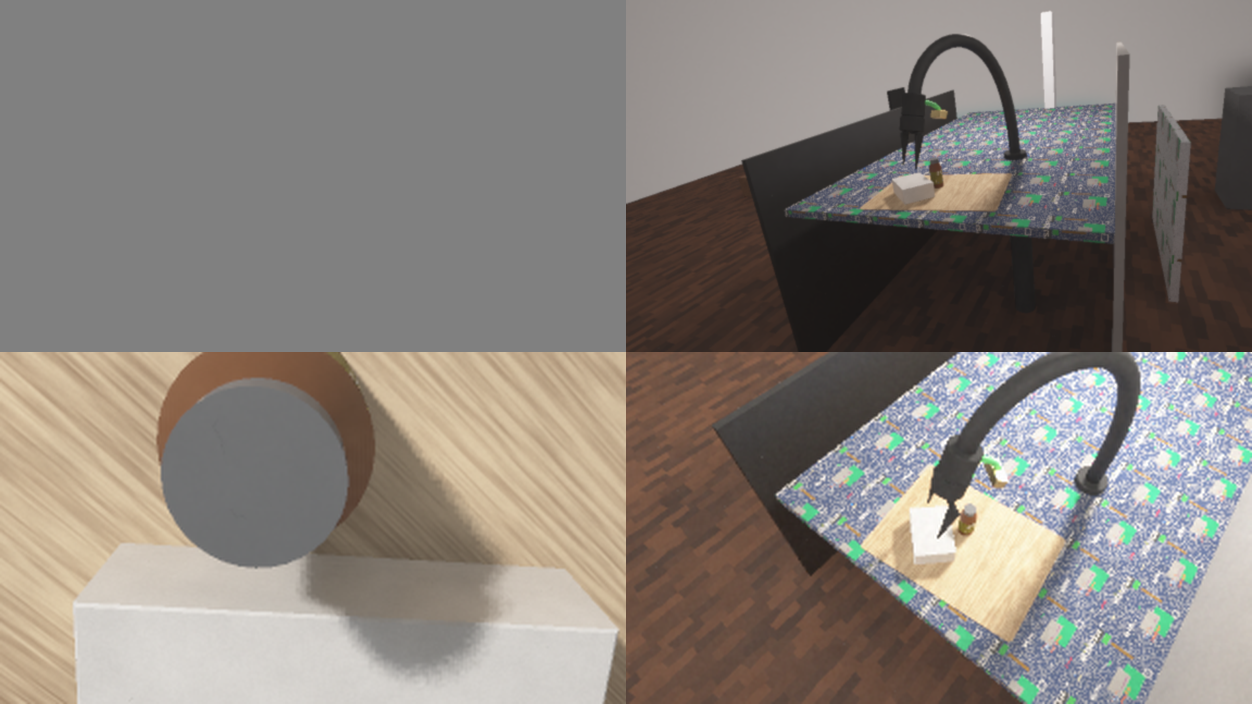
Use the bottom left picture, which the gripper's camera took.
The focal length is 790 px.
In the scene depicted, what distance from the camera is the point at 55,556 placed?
0.237 metres

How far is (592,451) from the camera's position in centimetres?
22.6

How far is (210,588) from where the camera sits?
0.202m

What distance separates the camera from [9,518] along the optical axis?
0.767 ft

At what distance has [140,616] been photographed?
189mm

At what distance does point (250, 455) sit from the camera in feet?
0.424

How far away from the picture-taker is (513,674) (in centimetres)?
19.2

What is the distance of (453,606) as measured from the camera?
0.199m

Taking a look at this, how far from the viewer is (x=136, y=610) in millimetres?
189
